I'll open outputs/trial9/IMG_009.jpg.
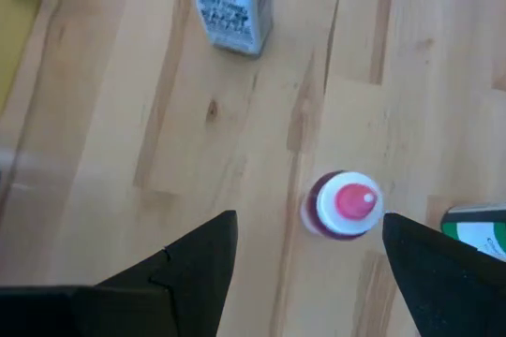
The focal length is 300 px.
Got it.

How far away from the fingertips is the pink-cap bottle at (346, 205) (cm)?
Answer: 2 cm
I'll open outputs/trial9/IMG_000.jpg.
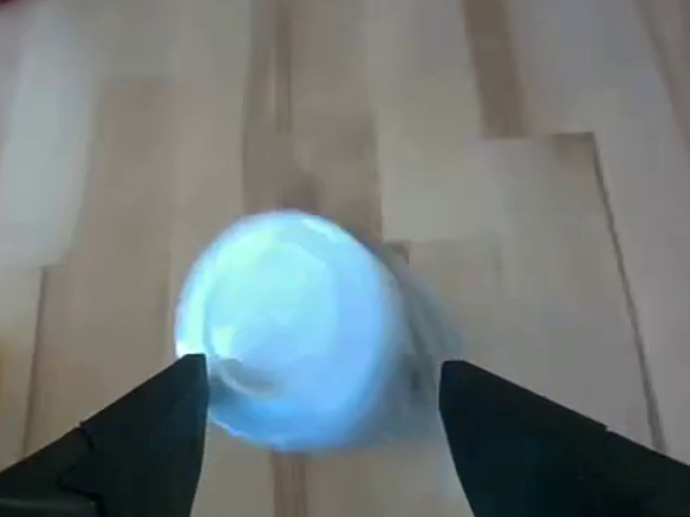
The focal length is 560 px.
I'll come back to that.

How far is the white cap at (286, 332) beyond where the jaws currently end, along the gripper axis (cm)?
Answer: 2 cm
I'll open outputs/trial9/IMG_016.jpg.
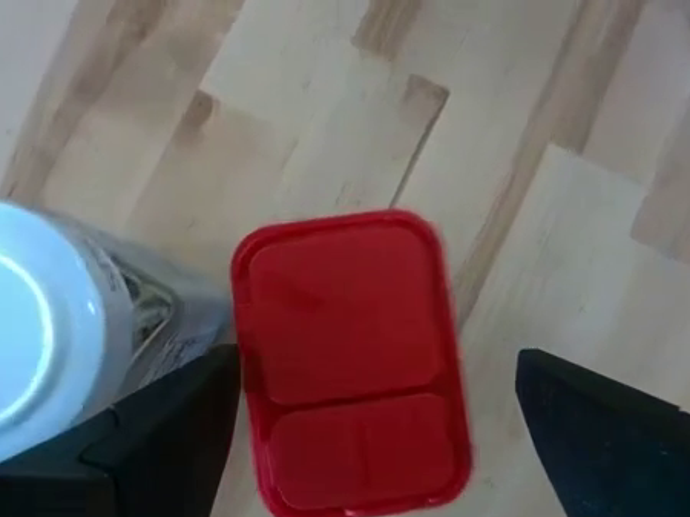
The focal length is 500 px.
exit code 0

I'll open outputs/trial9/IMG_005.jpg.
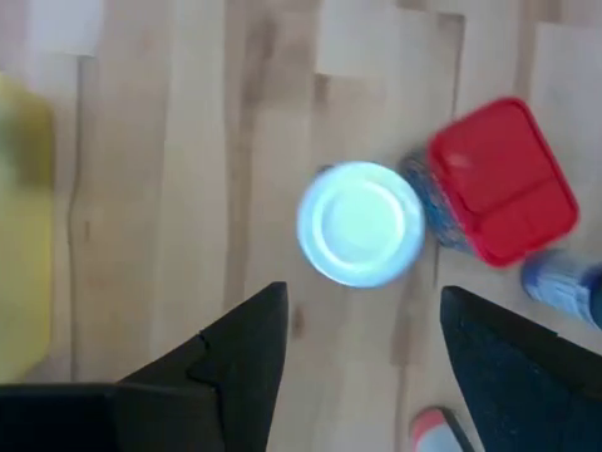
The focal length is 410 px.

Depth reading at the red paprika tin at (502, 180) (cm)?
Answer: 17 cm
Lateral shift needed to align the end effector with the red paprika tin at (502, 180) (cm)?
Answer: 6 cm right
